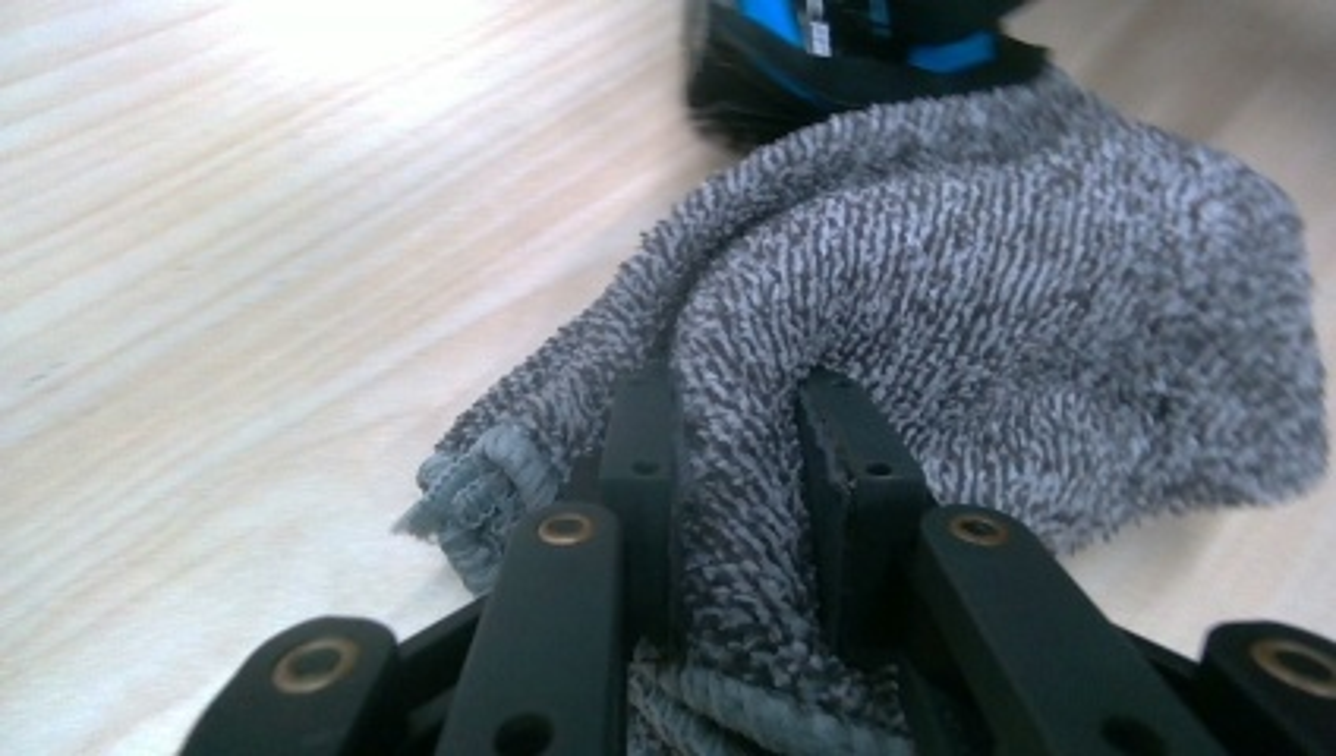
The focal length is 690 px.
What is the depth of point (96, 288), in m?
0.125
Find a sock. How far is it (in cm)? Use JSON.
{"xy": [1009, 297], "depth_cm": 10.1}
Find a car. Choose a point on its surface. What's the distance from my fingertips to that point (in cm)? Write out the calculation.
Where the fingertips would meet: pixel (726, 423), depth ≈ 11.4 cm
Car: pixel (852, 39), depth ≈ 13.2 cm
Forward = object depth − fingertip depth = 13.2 − 11.4 = 1.8 cm
Right of the fingertips ≈ 2.6 cm
Down from the fingertips ≈ -7.3 cm
Total distance = √(forward² + right² + down²) = √(1.8² + 2.6² + (-7.3)²) = 8.0 cm
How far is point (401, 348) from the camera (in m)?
0.129
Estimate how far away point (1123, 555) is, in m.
0.132
